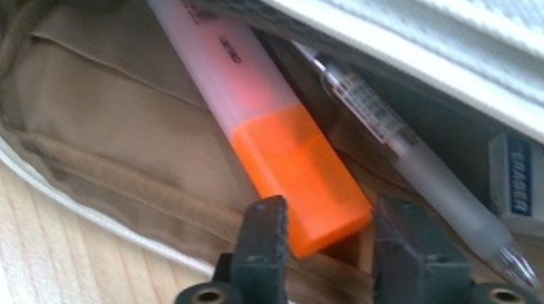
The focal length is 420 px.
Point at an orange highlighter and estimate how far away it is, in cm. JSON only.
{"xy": [292, 159], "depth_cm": 10.6}
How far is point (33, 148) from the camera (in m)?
0.131
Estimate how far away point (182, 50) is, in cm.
13.1
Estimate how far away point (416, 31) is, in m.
0.075
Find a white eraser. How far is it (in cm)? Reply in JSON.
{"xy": [525, 182], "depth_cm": 12.6}
